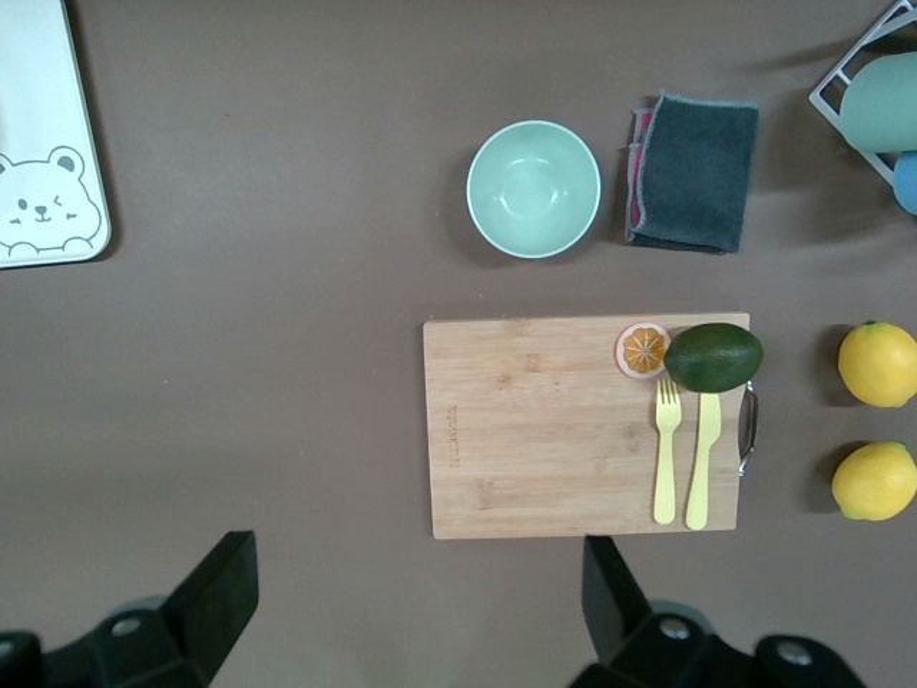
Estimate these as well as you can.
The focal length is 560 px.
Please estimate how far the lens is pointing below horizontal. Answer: 80 deg
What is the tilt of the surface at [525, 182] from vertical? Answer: 86 deg
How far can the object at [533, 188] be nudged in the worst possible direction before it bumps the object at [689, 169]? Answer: 3.5 centimeters
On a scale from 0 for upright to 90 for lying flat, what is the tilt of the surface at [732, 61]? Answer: 90 deg
